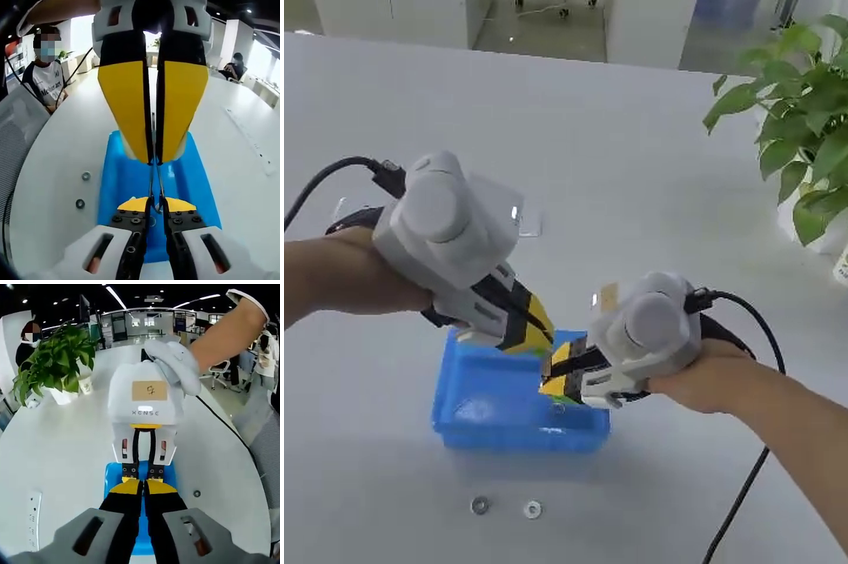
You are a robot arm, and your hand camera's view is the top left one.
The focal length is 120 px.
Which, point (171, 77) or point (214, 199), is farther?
point (214, 199)

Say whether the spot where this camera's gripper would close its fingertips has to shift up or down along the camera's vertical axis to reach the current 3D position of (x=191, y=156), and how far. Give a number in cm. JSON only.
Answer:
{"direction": "up", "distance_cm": 4.2}

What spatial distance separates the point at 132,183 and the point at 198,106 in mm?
308

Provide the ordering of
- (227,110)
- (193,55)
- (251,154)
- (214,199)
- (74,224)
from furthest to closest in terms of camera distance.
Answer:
1. (227,110)
2. (251,154)
3. (214,199)
4. (74,224)
5. (193,55)

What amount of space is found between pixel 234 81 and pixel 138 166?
89.96 inches

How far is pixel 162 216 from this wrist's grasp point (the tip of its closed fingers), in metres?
0.040

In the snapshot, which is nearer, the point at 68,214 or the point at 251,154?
the point at 68,214

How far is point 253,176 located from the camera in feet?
0.537

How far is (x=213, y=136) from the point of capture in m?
0.248

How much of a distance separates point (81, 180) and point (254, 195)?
311 millimetres

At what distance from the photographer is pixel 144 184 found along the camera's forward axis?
0.571ft

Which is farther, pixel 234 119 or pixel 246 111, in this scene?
pixel 246 111

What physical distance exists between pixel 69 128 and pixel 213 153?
0.333m

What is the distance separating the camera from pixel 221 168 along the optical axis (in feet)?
0.615

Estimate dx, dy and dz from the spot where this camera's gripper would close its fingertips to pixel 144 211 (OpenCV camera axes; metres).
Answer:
(-0.021, -0.013, -0.042)

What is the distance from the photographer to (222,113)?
1.043 feet

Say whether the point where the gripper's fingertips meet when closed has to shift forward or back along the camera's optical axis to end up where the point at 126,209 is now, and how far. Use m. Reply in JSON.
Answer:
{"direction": "back", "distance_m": 0.040}

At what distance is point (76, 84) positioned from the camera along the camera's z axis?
102.90 inches

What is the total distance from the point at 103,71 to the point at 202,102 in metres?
0.396

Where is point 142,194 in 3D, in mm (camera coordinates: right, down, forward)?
(2, 77, 163)

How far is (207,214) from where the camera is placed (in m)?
0.105

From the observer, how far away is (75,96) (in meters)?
0.410

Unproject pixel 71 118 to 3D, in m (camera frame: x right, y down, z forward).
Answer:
(-0.192, -0.061, 0.305)

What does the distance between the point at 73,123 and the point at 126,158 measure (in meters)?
0.186

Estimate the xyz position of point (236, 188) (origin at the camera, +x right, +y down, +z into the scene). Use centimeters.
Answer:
(16.5, 8.6, 15.4)

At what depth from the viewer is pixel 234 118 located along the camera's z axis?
30.7 cm

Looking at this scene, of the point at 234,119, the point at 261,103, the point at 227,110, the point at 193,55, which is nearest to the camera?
the point at 193,55
